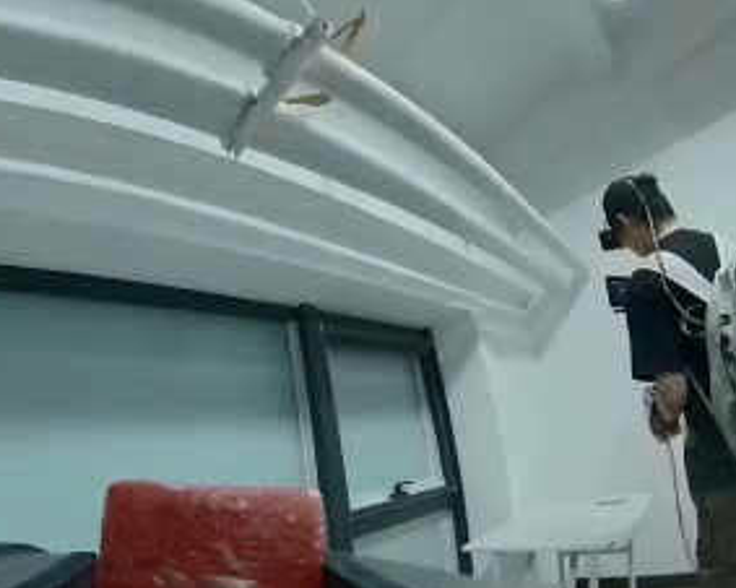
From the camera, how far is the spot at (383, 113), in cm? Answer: 111.2 cm
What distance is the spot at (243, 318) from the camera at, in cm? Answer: 145.1 cm
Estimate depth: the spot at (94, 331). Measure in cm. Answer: 98.1 cm
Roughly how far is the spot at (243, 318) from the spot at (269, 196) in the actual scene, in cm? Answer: 46.8 cm
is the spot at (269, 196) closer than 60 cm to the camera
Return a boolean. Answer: false
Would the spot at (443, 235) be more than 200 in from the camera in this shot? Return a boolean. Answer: false
